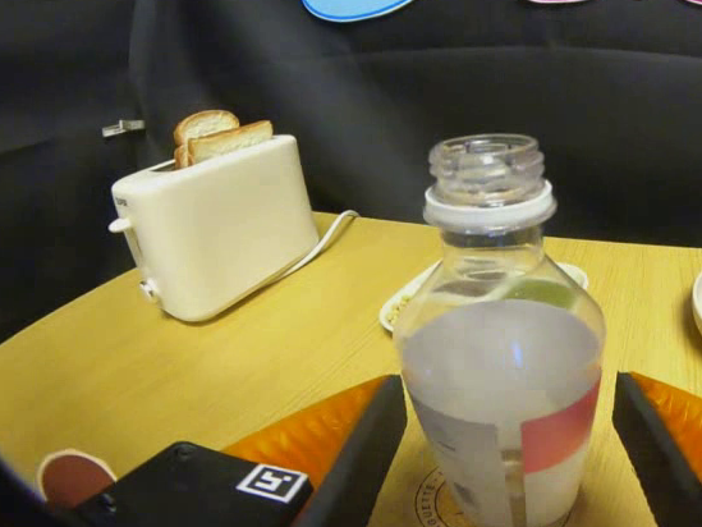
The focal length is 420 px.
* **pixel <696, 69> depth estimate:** 303 mm
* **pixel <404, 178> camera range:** 605 mm
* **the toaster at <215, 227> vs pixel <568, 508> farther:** the toaster at <215, 227>
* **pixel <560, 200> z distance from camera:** 484 mm
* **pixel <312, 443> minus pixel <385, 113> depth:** -460 mm
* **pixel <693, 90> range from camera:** 318 mm
